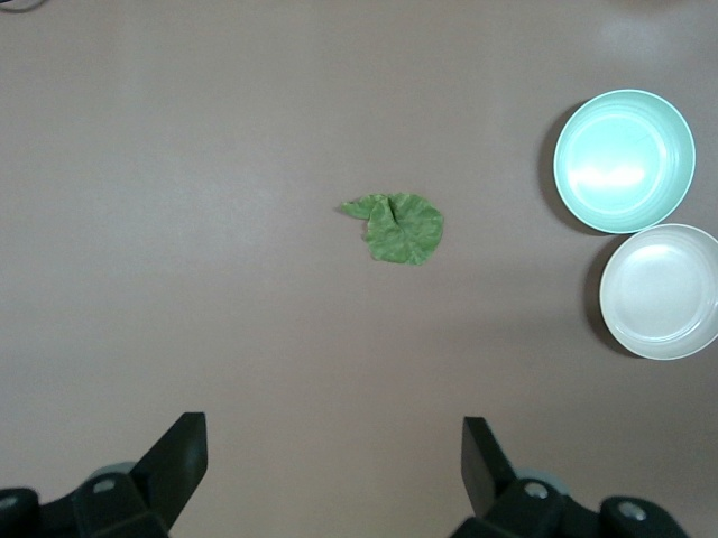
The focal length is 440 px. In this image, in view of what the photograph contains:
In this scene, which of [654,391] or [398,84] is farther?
[654,391]

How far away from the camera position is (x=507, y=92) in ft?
2.028

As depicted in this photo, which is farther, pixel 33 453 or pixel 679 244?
pixel 33 453

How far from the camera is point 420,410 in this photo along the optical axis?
661mm

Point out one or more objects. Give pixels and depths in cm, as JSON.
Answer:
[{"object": "pale mint-green plate", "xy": [625, 160], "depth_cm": 61.8}, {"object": "beige-pink plate", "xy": [663, 290], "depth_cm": 63.3}]

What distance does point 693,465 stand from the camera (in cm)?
66.7

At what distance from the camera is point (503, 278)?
0.643 meters

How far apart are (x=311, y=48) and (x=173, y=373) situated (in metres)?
0.519

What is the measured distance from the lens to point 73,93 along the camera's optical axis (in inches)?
24.35

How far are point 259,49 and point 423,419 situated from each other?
0.593 meters

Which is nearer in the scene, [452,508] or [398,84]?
[398,84]

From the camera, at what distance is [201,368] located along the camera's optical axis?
0.655m

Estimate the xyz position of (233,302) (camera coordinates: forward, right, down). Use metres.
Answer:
(0.646, -0.191, 0.042)

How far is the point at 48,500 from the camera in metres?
0.673

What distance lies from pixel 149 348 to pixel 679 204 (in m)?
0.813

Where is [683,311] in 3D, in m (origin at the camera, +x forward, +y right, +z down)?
(0.633, 0.472, 0.055)

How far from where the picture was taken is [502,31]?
61.1 centimetres

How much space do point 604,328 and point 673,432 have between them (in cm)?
19.9
